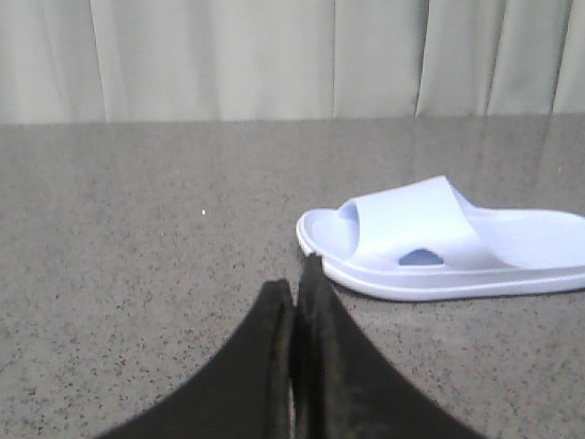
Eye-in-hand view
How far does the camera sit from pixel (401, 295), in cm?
36.6 centimeters
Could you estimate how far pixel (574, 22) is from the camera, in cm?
68.9 centimeters
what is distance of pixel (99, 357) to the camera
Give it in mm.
333 millimeters
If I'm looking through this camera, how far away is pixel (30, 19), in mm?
662 millimeters
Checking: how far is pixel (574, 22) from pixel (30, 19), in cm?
70.7 centimeters
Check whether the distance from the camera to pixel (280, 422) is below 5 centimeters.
no
